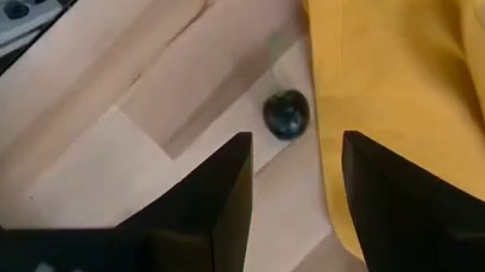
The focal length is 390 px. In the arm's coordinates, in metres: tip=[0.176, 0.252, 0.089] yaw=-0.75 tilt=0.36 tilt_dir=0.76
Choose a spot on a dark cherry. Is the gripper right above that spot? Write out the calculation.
Dark cherry: at (286, 106)
Spot straight below the gripper: (284, 119)
Offset right in the image ~ 0.002 m
Offset up in the image ~ 0.007 m
Image right, in the arm's axes = (cos(yaw), sin(yaw)) = (cos(-0.75), sin(-0.75)) = (0.732, -0.682)
Image up, in the arm's axes = (-sin(yaw), cos(yaw)) = (0.682, 0.732)
Move = offset right * image right + offset up * image up = 0.002 * (0.732, -0.682) + 0.007 * (0.682, 0.732) = (0.006, 0.004) m
Goal = tip + move = (0.176, 0.252) + (0.006, 0.004) = (0.182, 0.256) m
Length of the move = sqrt(0.006**2 + 0.004**2) = 0.007 m
Lined up (within 0.02 m)? 0.007 < 0.02, so yes
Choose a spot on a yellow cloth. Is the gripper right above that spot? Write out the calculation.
Yellow cloth: at (421, 80)
Spot straight below the gripper: (284, 119)
Offset right in the image ~ 0.067 m
Offset up in the image ~ 0.019 m
Image right, in the arm's axes = (cos(yaw), sin(yaw)) = (cos(-0.75), sin(-0.75)) = (0.732, -0.682)
Image up, in the arm's axes = (-sin(yaw), cos(yaw)) = (0.682, 0.732)
Move = offset right * image right + offset up * image up = 0.067 * (0.732, -0.682) + 0.019 * (0.682, 0.732) = (0.062, -0.032) m
Goal = tip + move = (0.176, 0.252) + (0.062, -0.032) = (0.238, 0.220) m
Length of the move = sqrt(0.062**2 + (-0.032)**2) = 0.070 m
Lined up (within 0.02 m)? 0.070 >= 0.02, so no
